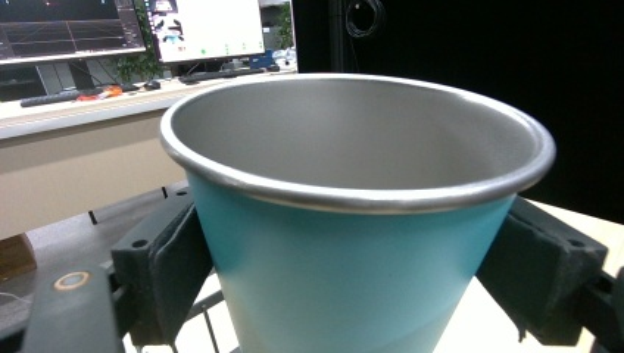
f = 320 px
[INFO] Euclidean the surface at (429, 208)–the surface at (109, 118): 1471 mm
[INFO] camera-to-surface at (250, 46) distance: 1884 mm
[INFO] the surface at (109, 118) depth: 1249 mm
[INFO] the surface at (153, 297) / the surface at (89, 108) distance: 1435 mm
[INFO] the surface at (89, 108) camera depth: 1210 mm
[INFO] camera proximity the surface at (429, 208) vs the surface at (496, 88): the surface at (429, 208)
